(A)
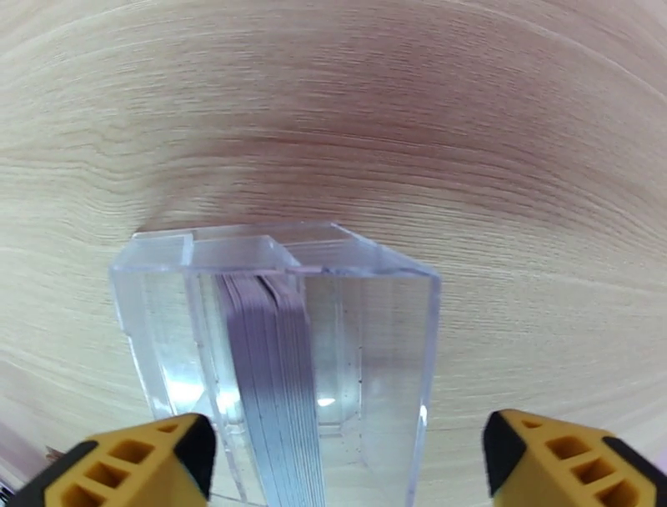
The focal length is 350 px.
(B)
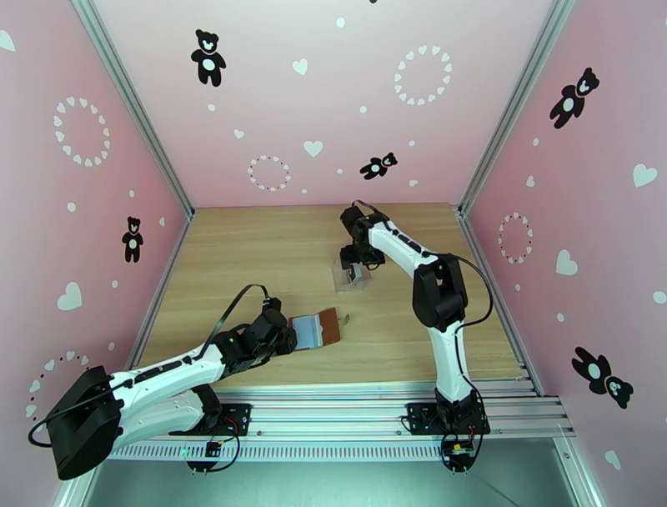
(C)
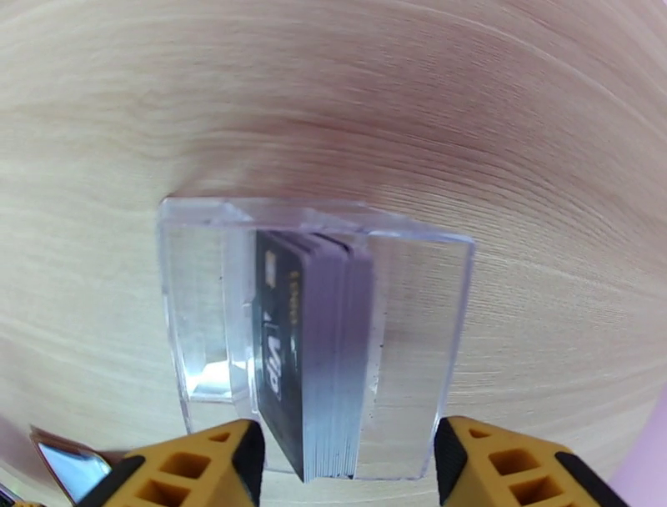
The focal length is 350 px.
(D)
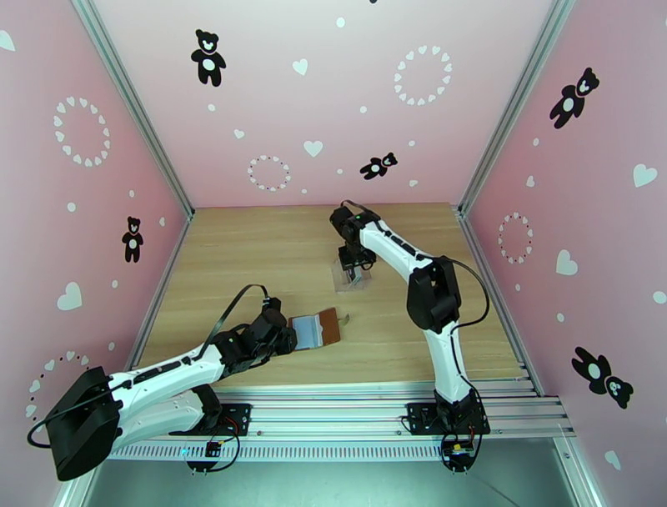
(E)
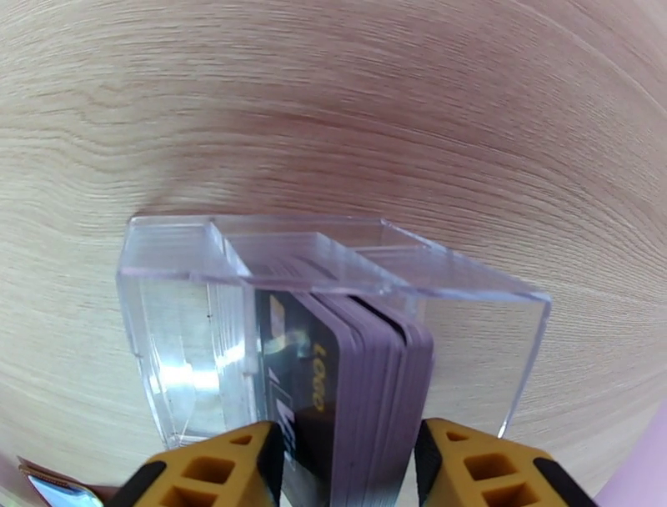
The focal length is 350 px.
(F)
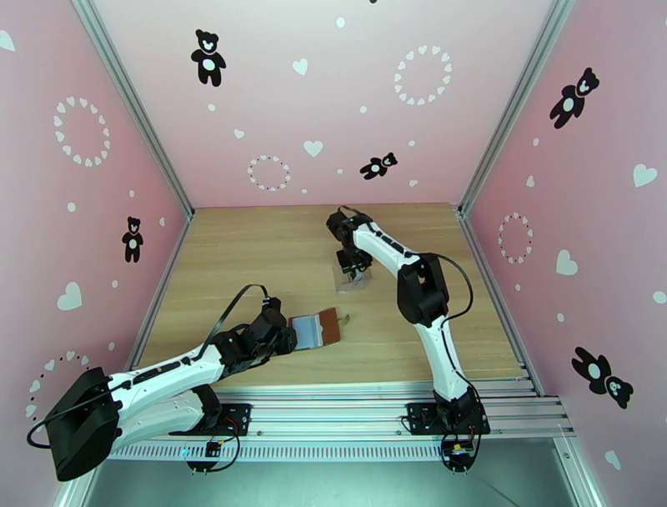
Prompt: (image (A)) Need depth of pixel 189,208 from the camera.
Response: 5.3 in from the camera.

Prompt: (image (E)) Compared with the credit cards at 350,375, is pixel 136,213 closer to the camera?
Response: nope

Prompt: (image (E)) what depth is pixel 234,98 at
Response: Somewhere near 4.0 in.

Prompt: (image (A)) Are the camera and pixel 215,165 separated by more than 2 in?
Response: yep

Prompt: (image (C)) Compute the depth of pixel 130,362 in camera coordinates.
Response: Estimated at 6.3 in.

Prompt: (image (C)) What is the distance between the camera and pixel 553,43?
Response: Estimated at 5.8 in.

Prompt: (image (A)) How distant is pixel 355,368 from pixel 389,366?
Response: ~0.6 in

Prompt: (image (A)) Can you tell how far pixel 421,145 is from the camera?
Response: Pixel 421,145 sits about 5.3 in away.

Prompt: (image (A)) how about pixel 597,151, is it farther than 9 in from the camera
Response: nope

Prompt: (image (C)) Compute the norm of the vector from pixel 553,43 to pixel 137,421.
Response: Best guess: 13.4 in.

